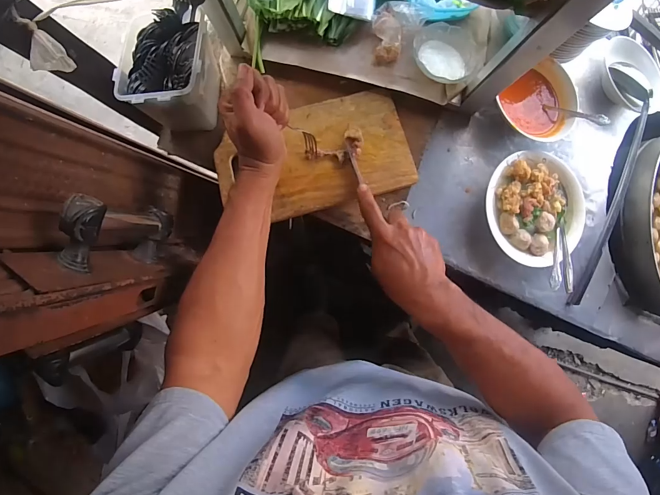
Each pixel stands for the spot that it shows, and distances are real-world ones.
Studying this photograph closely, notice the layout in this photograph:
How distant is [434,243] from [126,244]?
1.196ft

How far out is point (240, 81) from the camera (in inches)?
13.65

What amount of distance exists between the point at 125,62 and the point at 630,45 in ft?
2.849

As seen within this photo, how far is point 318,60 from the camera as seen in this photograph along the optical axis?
52.0 cm

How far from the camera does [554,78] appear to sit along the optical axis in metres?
0.490

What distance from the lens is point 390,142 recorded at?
53.8cm

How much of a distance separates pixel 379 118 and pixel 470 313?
0.306m

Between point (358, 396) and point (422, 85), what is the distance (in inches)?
17.28

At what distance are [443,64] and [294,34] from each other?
0.748ft

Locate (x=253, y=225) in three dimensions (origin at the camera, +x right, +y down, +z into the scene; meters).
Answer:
(-0.080, -0.023, 0.399)

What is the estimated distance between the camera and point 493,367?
0.366 metres

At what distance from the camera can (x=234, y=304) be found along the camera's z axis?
37.7 centimetres

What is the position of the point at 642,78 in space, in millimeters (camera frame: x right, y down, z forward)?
(539, -272, 447)

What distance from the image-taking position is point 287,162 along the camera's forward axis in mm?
533

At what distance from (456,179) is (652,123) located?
15.44 inches

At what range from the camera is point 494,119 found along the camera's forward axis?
0.559 meters

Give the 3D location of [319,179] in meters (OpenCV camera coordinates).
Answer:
(-0.015, -0.095, 0.537)

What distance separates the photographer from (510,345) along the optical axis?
1.216 feet
